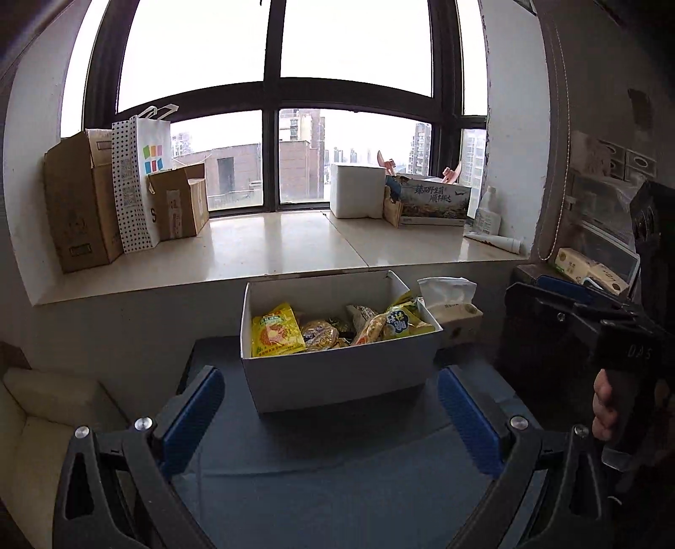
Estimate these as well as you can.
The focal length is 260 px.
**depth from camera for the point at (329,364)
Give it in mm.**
335 mm.

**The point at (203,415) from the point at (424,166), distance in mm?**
1214 mm.

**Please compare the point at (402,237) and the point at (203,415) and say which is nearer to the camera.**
The point at (203,415).

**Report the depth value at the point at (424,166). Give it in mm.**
1023 mm.

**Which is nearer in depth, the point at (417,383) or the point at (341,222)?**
The point at (417,383).

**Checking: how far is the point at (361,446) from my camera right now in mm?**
318 mm.

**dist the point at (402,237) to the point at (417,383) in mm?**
433 mm.

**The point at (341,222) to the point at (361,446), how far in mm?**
653 mm.

